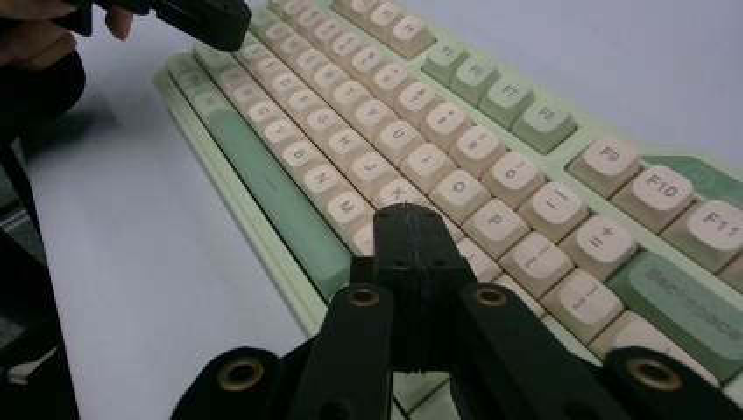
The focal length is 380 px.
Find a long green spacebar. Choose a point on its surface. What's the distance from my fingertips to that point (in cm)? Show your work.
Where the fingertips would meet: at (401, 232), depth ≈ 11.2 cm
Long green spacebar: at (321, 252), depth ≈ 14.3 cm
Ahead = object depth - fingertip depth = 14.3 - 11.2 = 3.1 cm
Right of the fingertips ≈ -2.7 cm
Down from the fingertips ≈ 1.0 cm
Total distance = sqrt(ahead^2 + right^2 + down^2) = sqrt(3.1^2 + (-2.7)^2 + 1.0^2) = 4.2 cm
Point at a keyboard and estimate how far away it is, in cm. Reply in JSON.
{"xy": [356, 116], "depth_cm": 17.8}
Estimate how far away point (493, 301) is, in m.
0.064
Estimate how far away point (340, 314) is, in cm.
6.1
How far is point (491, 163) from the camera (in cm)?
15.2
